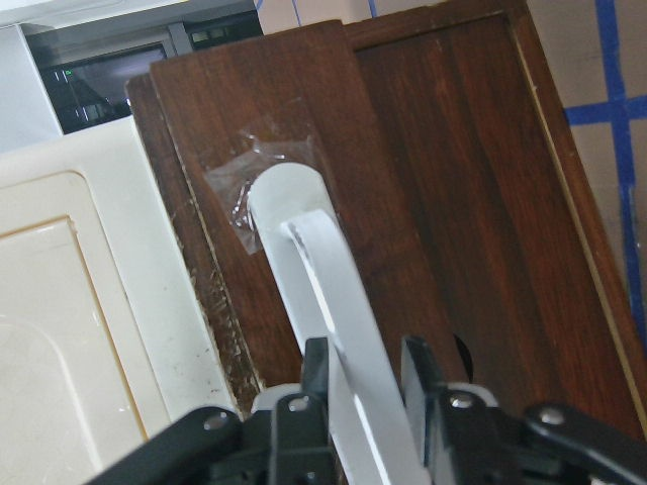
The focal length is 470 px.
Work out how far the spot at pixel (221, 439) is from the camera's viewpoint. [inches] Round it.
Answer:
4 in, roughly.
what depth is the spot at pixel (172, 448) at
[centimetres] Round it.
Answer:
Its depth is about 9 cm.
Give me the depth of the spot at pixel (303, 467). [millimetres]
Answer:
Approximately 80 mm.
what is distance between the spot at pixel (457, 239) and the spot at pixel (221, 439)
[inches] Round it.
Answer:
It's about 6 in.
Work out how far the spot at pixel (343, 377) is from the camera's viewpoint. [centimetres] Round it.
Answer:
The camera is 17 cm from the spot at pixel (343, 377).
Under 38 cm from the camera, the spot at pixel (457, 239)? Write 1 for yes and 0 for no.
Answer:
1
